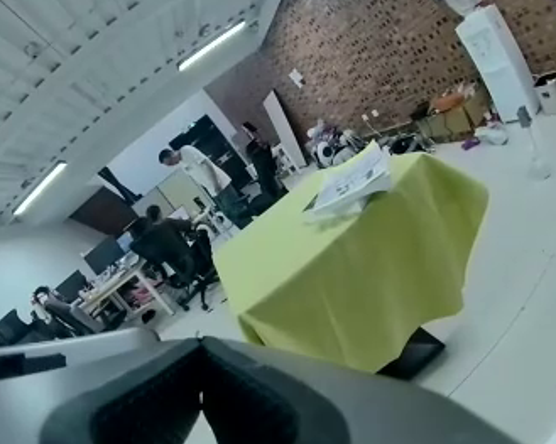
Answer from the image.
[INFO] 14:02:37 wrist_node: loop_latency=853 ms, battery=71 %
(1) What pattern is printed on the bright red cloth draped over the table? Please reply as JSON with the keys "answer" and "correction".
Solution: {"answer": "no visible pattern", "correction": "The cloth is plain yellow-green, not bright red."}
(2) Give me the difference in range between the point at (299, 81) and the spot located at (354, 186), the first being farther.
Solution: That's about 3.82 metres.
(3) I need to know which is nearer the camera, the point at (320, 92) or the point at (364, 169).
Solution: The point at (364, 169), it seems.
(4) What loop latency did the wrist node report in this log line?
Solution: The wrist node reported a loop latency of 853 ms.
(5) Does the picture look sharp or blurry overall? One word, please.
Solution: Blurry
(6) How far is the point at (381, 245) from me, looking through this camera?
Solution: The depth is 0.64 metres.
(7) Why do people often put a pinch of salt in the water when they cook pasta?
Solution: To season the pasta
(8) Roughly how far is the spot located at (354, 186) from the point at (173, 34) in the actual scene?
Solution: About 3.68 metres.
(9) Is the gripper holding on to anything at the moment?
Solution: No, nothing visible
